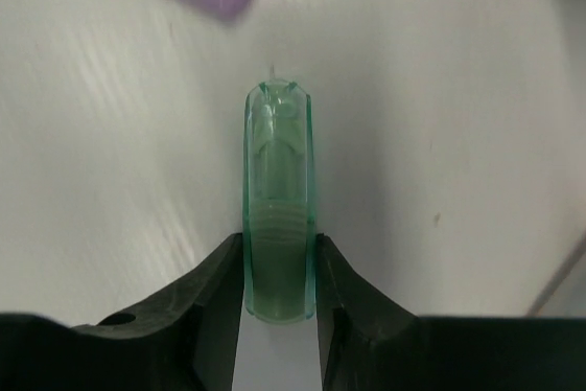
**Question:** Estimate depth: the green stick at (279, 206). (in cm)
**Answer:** 13.3

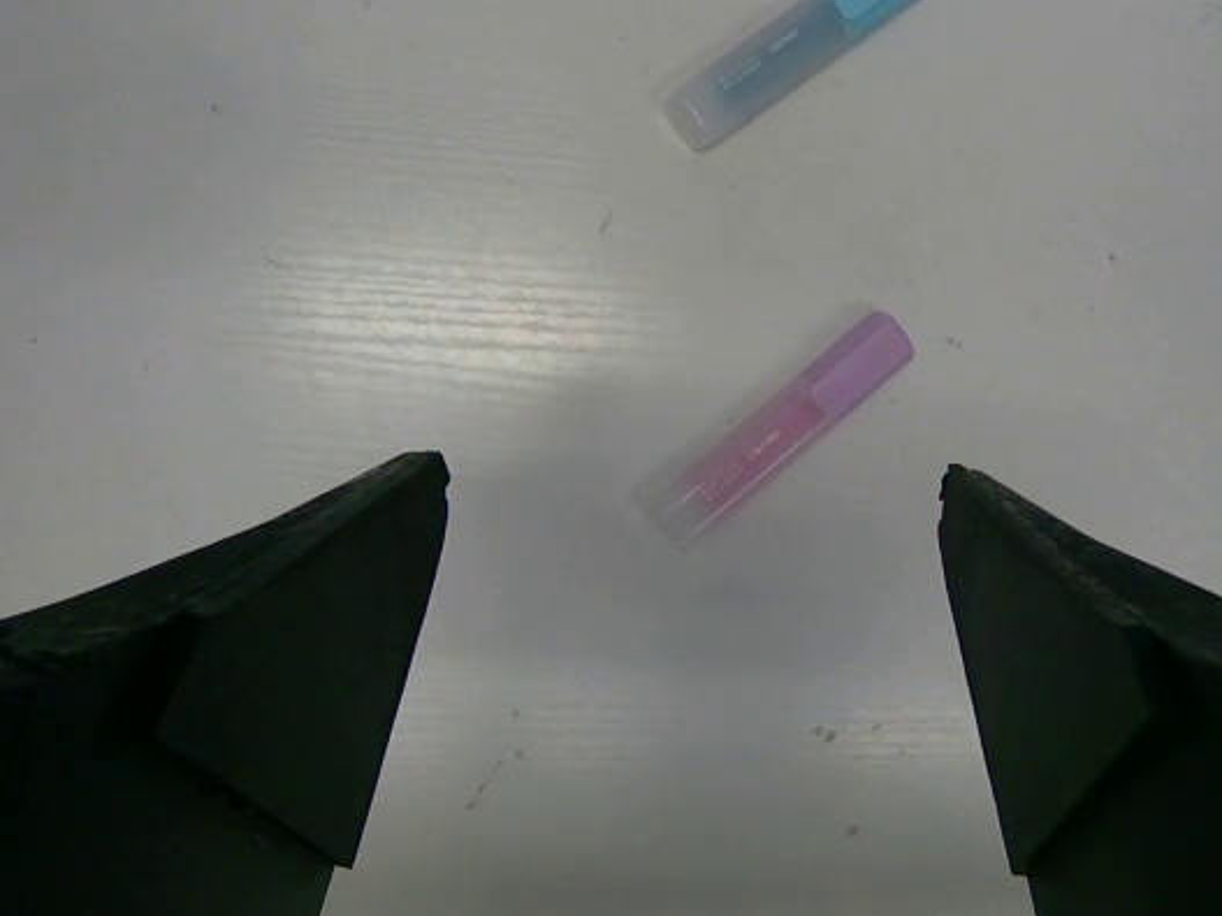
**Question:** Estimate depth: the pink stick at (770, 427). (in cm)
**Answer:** 33.7

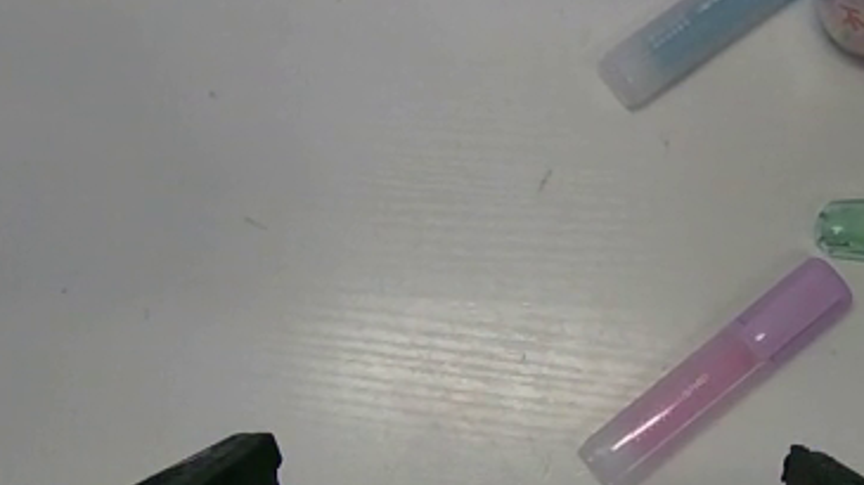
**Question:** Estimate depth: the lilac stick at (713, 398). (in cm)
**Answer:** 34.4

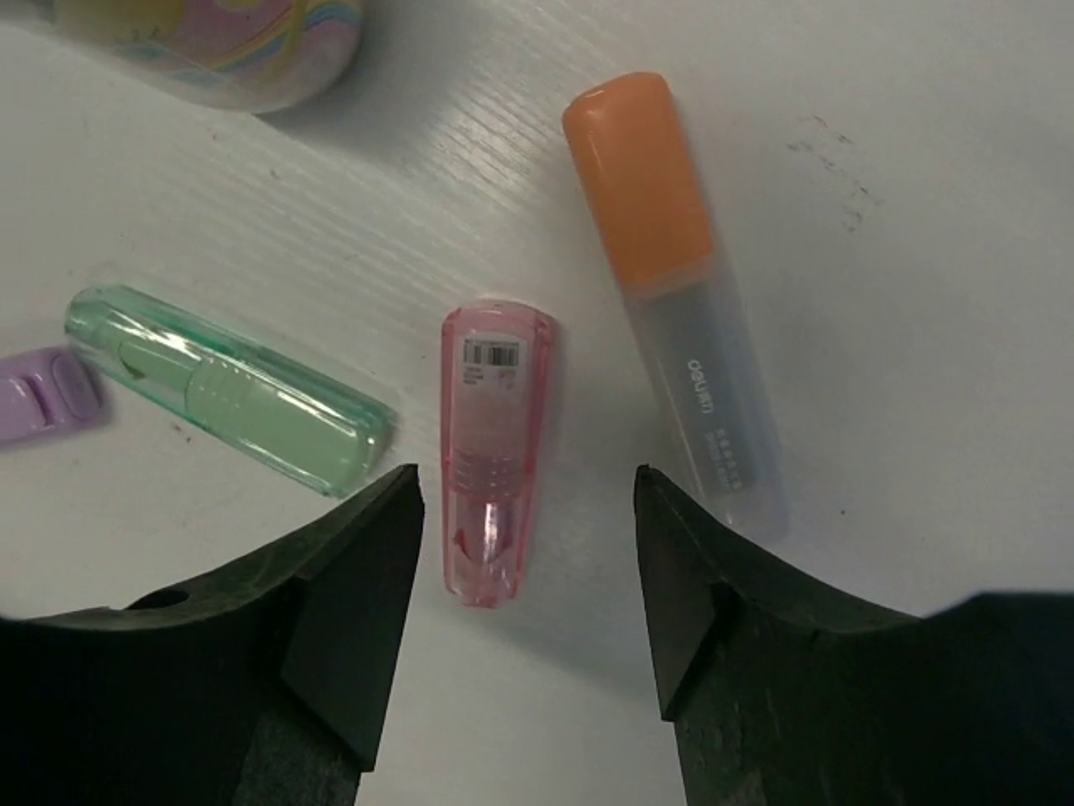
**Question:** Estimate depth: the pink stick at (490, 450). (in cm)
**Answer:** 16.5

